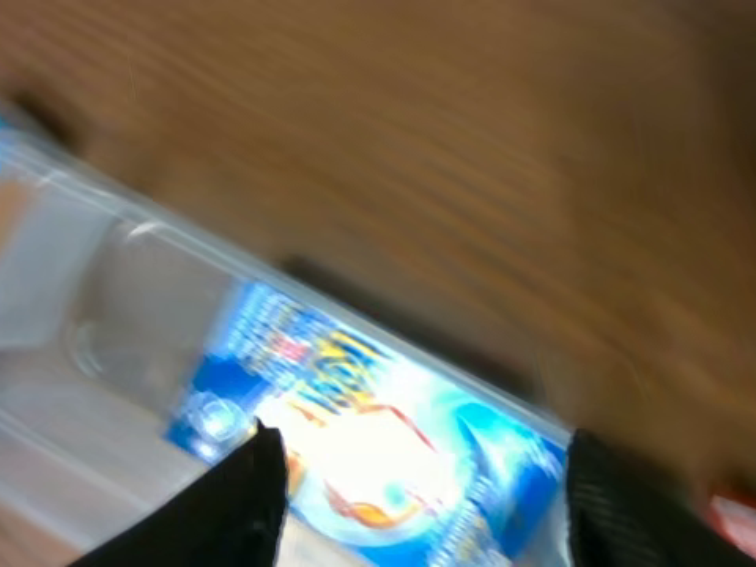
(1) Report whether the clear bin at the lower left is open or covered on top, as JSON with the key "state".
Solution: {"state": "open"}
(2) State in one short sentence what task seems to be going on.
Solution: The gripper seems to be picking up or placing a colourful package in a clear bin.
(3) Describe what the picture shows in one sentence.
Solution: A blurry close-up shows two dark gripper fingers around a mostly blue, colourfully printed package at a clear bin, with a brown wood-like surface beyond.
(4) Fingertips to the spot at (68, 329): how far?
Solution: about 30.5 centimetres
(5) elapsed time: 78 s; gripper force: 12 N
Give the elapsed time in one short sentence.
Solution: The elapsed time is 78 s.
